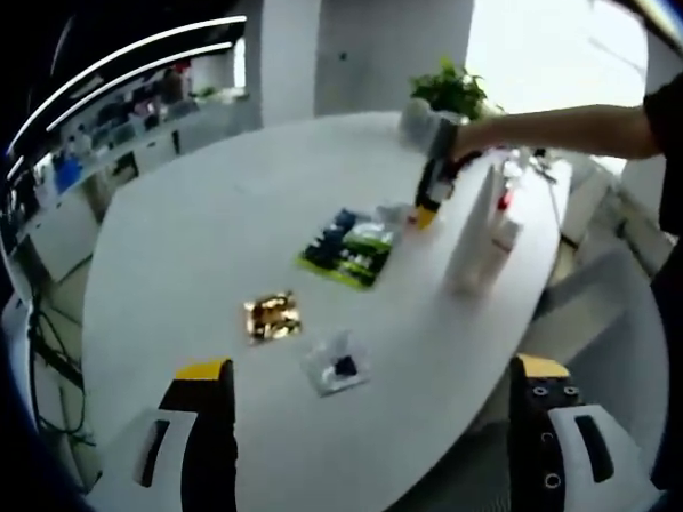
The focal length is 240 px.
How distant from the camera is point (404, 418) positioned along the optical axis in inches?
7.33

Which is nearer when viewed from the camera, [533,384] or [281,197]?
[533,384]

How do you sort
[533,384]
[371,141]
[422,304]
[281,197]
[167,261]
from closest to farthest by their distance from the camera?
[533,384] → [422,304] → [167,261] → [281,197] → [371,141]

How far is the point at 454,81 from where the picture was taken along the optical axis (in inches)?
28.53

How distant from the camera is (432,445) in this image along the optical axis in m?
0.163

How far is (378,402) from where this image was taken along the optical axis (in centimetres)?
20.1

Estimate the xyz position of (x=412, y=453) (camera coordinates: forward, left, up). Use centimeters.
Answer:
(15.9, -6.0, -17.9)

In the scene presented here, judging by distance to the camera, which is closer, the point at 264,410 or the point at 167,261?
the point at 264,410

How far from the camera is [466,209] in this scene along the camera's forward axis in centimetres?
45.6

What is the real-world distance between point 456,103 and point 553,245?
705mm

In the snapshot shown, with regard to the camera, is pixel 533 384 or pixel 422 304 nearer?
pixel 533 384

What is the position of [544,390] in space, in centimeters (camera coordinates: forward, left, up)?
(5.9, -7.8, -5.3)

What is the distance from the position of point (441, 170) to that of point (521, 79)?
2.203 meters

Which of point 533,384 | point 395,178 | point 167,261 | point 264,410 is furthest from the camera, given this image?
point 395,178

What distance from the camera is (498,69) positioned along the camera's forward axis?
1.335m

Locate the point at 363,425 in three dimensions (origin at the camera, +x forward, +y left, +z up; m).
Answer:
(0.184, -0.017, -0.157)

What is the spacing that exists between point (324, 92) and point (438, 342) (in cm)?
336.1

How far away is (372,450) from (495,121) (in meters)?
0.399

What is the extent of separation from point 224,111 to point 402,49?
211.7cm

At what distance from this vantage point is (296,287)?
1.013ft

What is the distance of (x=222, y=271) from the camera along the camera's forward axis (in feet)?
1.075

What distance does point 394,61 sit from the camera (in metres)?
1.976

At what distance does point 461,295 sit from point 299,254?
0.236 meters
